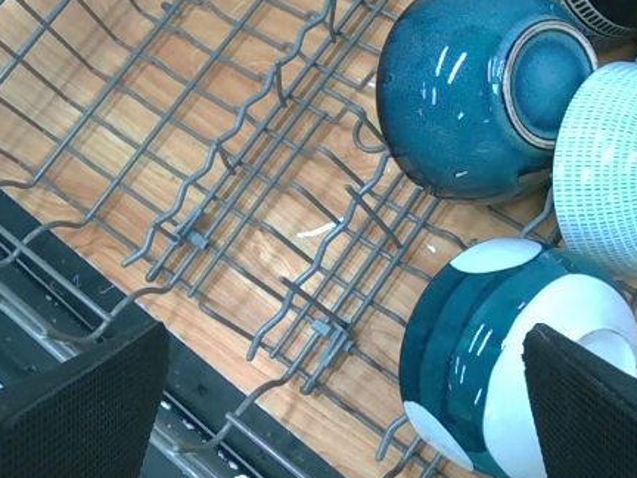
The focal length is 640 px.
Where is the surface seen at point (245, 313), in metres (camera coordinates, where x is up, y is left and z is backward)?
(-0.047, 0.045, -0.403)

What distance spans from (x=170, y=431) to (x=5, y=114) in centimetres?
28.7

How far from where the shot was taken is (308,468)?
14.23 inches

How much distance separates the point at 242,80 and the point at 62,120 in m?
0.143

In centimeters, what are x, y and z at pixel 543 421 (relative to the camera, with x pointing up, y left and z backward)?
(-3.8, -4.7, -12.7)

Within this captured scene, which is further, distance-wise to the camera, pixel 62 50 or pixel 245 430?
pixel 62 50

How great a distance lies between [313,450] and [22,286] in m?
0.238

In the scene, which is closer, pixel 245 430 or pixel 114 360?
pixel 114 360

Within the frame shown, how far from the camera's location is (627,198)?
0.272 meters

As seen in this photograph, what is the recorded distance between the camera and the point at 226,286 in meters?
0.413

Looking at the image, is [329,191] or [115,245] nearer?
[329,191]

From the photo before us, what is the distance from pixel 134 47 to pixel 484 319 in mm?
365

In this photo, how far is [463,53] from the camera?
0.963ft

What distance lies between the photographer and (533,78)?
0.290 m

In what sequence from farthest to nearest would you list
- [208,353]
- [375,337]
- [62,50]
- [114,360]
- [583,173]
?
[62,50]
[208,353]
[375,337]
[583,173]
[114,360]

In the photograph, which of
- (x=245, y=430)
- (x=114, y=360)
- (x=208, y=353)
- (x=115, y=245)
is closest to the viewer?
(x=114, y=360)

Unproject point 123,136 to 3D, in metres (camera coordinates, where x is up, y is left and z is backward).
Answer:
(0.073, 0.139, -0.469)

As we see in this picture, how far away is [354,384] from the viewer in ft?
1.209

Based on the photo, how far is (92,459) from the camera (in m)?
0.112

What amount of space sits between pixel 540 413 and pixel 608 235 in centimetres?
17.9

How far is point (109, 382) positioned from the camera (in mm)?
120

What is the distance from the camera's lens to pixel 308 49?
0.456m
